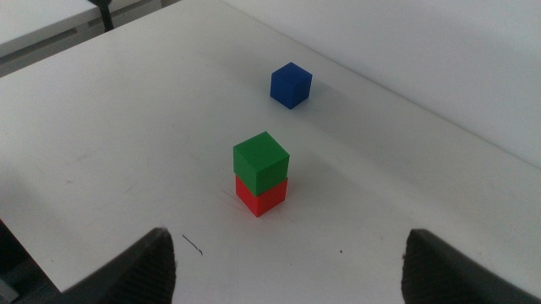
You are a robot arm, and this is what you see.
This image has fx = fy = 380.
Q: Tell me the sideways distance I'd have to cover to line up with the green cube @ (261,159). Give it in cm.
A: Left by 1.7cm
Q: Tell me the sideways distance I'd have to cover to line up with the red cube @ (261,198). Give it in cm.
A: Left by 1.7cm
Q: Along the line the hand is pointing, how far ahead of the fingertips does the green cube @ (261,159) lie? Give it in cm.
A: Approx. 32.3cm
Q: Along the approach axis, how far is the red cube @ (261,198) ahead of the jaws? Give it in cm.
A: Approx. 33.8cm
